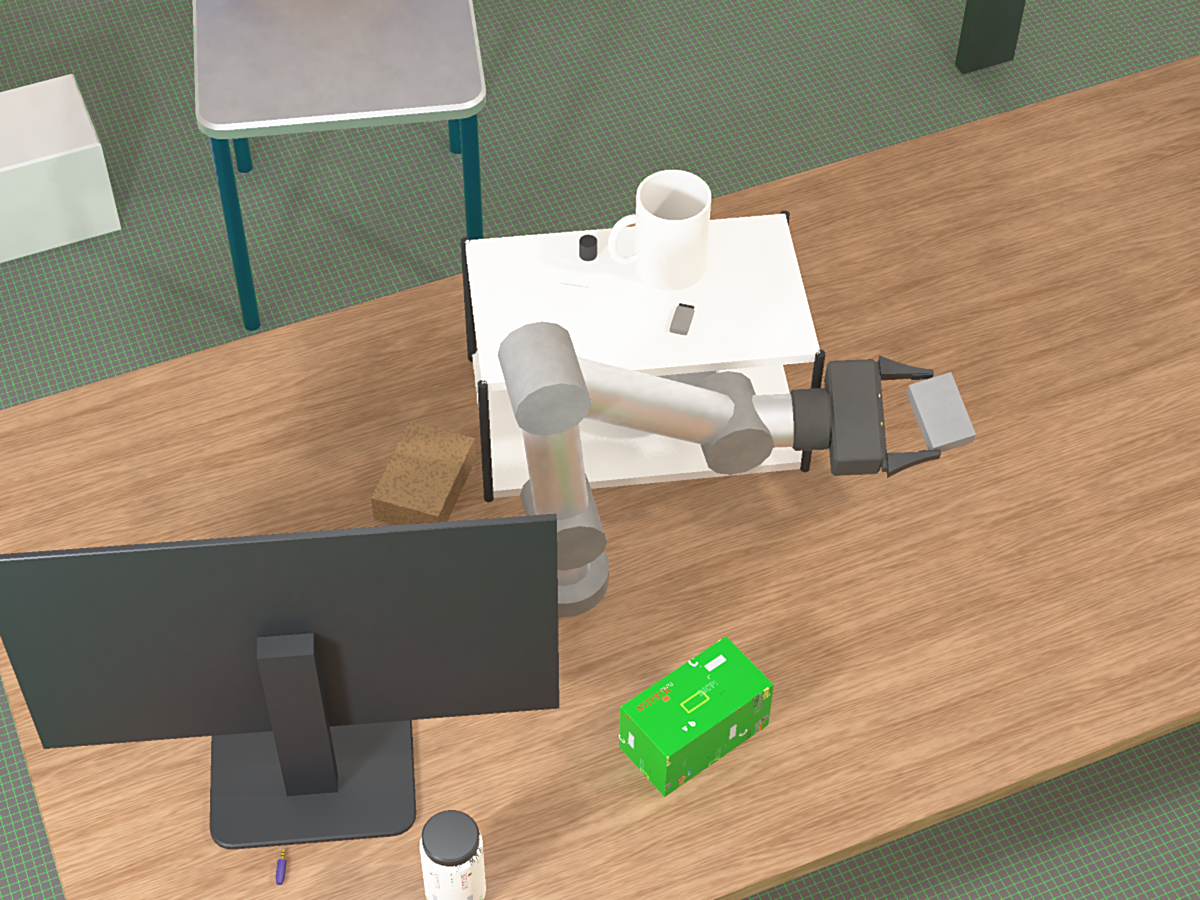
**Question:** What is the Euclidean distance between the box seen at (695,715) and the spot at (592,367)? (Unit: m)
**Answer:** 0.4 meters

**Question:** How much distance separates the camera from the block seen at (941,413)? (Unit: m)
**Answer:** 2.4 meters

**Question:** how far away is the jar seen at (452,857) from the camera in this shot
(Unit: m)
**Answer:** 2.1 meters

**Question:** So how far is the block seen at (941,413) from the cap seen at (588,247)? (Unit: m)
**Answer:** 0.5 meters

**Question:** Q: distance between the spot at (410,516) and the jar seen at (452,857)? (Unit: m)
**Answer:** 0.5 meters

